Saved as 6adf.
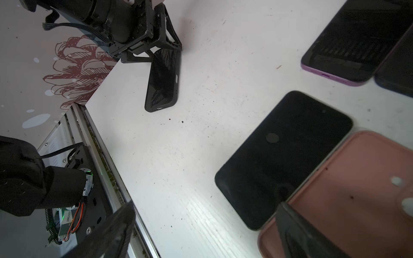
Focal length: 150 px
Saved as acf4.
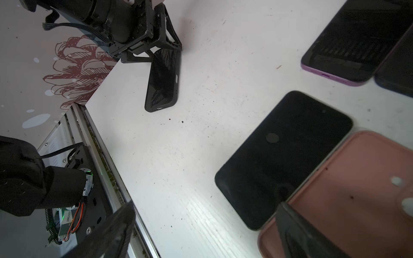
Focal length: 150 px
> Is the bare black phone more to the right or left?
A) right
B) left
A
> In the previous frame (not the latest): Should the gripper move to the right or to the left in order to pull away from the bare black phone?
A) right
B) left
B
